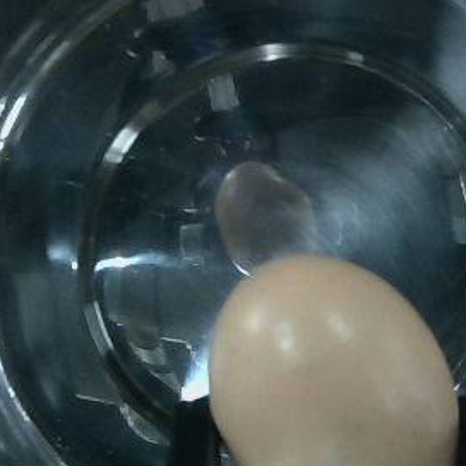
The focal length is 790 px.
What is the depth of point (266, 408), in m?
0.149
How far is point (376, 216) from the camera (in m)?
0.247
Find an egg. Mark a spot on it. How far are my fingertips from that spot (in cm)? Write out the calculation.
Where the fingertips would meet: pixel (335, 449), depth ≈ 16.0 cm
Egg: pixel (331, 393), depth ≈ 14.6 cm
Ahead = object depth − fingertip depth = 14.6 − 16.0 = -1.4 cm
Right of the fingertips ≈ -0.2 cm
Down from the fingertips ≈ -1.5 cm
Straight-line distance = √(ahead² + right² + down²) = √((-1.4)² + (-0.2)² + (-1.5)²) = 2.1 cm
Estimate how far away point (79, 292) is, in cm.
24.3
